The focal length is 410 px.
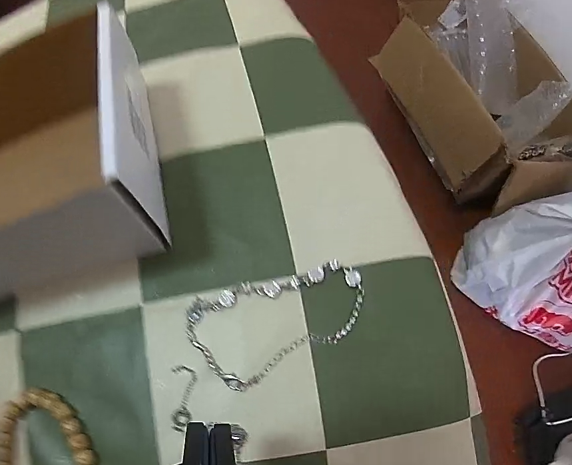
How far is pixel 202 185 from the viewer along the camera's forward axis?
21.3cm

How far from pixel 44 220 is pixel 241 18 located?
0.675 feet

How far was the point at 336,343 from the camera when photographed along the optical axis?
0.181m

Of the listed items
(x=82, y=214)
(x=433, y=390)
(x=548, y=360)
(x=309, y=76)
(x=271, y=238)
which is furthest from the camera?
(x=548, y=360)

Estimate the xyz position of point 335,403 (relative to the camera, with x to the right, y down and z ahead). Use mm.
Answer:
(24, 74, 170)

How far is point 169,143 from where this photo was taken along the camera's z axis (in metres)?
0.224

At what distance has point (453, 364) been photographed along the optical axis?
177mm

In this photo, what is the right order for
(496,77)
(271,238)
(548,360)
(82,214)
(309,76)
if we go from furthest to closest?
1. (496,77)
2. (548,360)
3. (309,76)
4. (271,238)
5. (82,214)

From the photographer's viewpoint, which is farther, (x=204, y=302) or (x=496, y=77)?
(x=496, y=77)

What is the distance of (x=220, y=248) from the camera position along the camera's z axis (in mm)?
199

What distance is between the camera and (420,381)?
0.174 m

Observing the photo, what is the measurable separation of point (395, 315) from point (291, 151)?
0.100 m

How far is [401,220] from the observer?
20.4 cm

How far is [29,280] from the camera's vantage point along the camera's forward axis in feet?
0.599

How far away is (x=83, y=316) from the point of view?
0.610 feet

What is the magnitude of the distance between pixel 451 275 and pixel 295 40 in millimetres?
513

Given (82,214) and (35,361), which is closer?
(82,214)

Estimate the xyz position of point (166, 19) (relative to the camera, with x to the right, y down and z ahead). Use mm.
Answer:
(-79, -165, 271)

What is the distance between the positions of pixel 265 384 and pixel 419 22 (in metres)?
0.741

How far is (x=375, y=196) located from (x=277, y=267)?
64mm

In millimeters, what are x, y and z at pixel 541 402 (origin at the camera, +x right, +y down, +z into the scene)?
(450, 245, 557)

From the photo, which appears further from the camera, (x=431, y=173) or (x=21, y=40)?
(x=431, y=173)

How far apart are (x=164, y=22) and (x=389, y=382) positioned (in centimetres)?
27.6
